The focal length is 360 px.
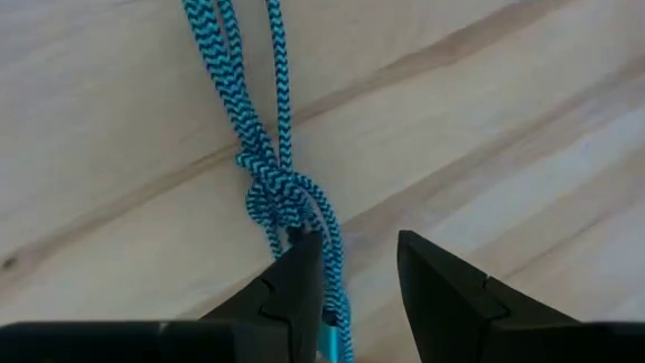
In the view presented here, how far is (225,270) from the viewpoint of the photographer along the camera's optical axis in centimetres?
13.4

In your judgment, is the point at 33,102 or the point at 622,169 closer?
the point at 33,102

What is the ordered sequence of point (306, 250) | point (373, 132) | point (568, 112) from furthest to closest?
point (568, 112) > point (373, 132) > point (306, 250)

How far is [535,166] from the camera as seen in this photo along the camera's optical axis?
0.163 m

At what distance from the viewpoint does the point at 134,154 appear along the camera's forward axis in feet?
0.373

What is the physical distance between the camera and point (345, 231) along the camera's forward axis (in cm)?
14.4

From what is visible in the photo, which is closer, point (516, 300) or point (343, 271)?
point (516, 300)

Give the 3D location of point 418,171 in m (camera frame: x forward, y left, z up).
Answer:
(0.146, -0.039, 0.004)

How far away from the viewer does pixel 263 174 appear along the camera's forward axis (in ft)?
0.385

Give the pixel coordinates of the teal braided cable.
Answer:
(263, 142)

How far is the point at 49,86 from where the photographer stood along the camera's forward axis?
10.2 centimetres

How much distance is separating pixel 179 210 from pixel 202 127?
0.029 meters

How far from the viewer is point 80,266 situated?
0.119 m

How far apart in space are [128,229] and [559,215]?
7.49 inches

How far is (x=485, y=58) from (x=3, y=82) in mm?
158

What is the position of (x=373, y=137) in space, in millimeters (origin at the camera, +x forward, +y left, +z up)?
(136, -19, 17)

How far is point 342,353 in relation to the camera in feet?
0.495

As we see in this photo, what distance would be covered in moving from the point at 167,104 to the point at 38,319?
84 mm
